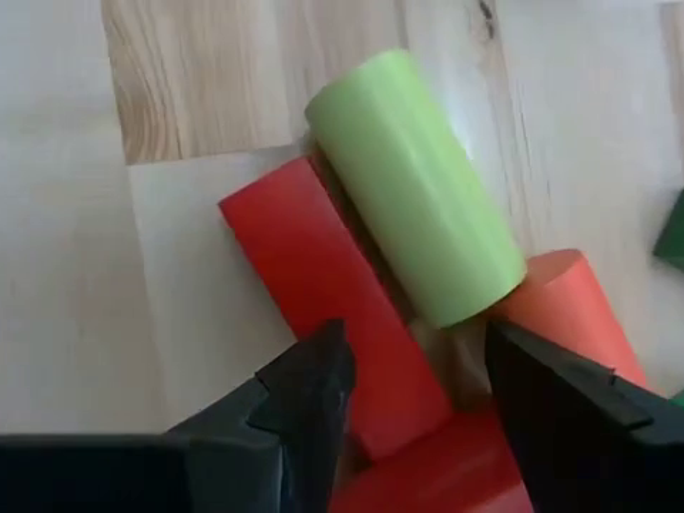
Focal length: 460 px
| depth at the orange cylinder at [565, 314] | 10.1 centimeters |
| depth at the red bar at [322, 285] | 11.0 centimeters |
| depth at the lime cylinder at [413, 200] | 10.0 centimeters |
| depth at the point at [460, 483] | 10.4 centimeters |
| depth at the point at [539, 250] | 12.9 centimeters |
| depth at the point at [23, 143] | 12.4 centimeters |
